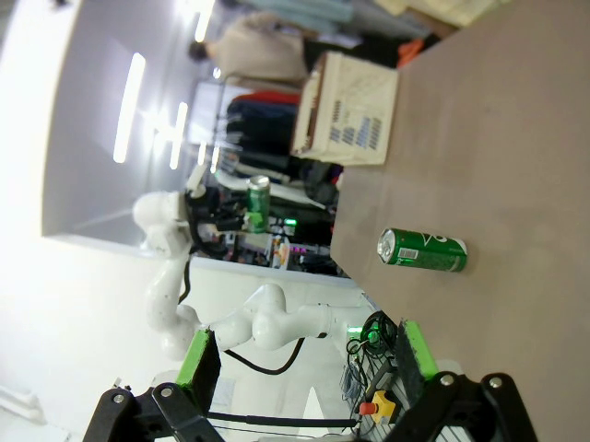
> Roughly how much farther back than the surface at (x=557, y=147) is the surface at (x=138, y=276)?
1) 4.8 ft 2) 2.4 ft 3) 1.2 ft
1)
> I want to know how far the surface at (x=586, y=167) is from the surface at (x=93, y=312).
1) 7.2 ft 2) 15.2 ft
1)
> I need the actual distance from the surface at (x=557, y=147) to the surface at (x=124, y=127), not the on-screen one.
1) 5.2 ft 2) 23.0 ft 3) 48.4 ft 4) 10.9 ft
4)
